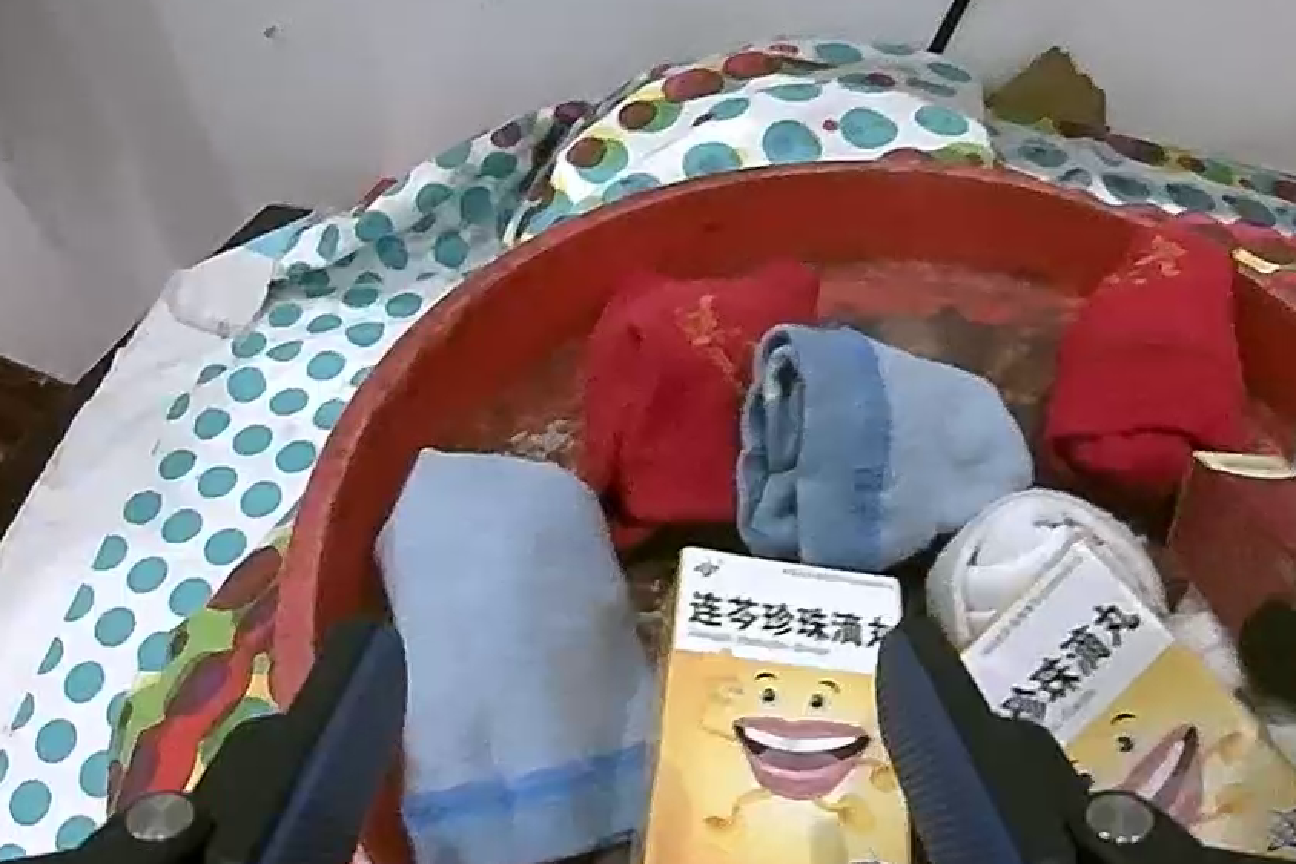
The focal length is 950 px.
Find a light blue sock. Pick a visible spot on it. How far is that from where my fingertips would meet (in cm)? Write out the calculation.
Where the fingertips would meet: pixel (636, 619), depth ≈ 13.1 cm
Light blue sock: pixel (869, 448), depth ≈ 21.4 cm
Forward = object depth − fingertip depth = 21.4 − 13.1 = 8.3 cm
Right of the fingertips ≈ 5.4 cm
Down from the fingertips ≈ -1.7 cm
Distance = √(forward² + right² + down²) = √(8.3² + 5.4² + (-1.7)²) = 10.0 cm
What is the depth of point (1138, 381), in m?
0.239
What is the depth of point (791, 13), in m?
0.470
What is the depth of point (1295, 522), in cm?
16.7
